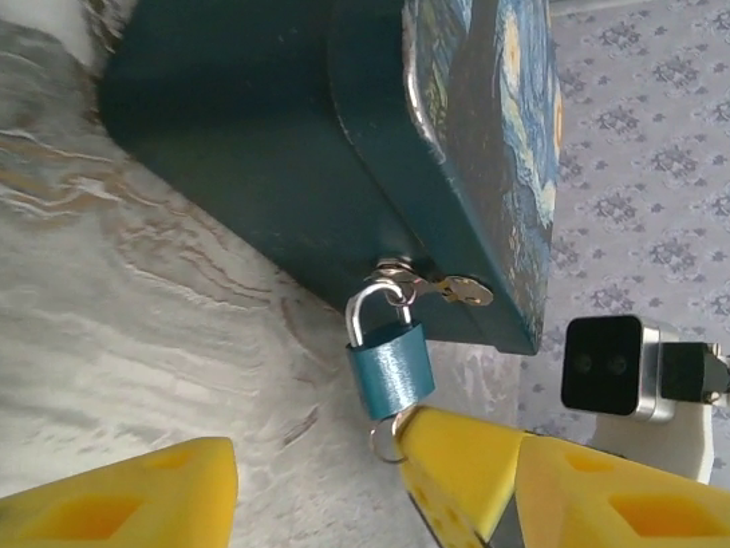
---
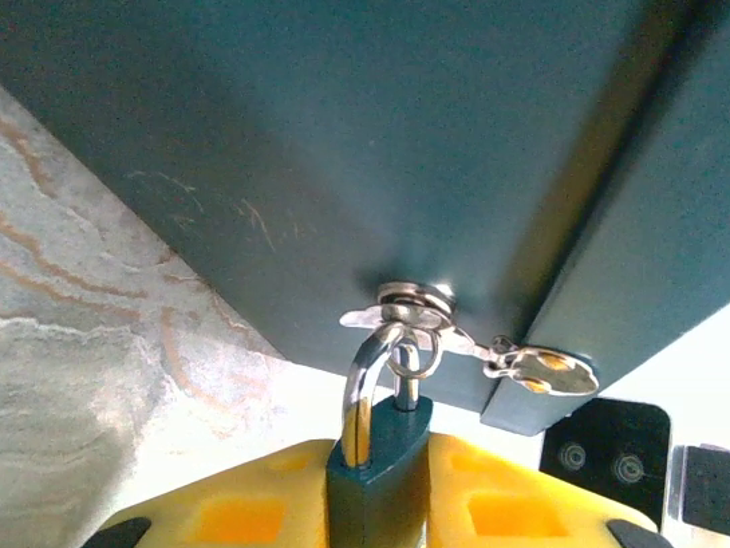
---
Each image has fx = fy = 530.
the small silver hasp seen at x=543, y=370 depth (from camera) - 82 millimetres
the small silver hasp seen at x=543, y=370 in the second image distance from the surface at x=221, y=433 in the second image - 80 millimetres
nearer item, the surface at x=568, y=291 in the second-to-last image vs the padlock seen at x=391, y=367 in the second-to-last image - the padlock seen at x=391, y=367 in the second-to-last image
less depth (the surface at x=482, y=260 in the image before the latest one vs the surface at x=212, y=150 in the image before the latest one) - the surface at x=212, y=150 in the image before the latest one
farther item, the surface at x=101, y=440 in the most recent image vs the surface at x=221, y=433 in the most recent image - the surface at x=221, y=433 in the most recent image
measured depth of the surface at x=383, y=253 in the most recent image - 74 millimetres
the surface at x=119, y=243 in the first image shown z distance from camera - 121 millimetres
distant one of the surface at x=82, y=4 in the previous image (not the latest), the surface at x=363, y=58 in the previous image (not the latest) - the surface at x=82, y=4 in the previous image (not the latest)
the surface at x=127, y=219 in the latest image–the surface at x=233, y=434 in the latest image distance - 74 millimetres
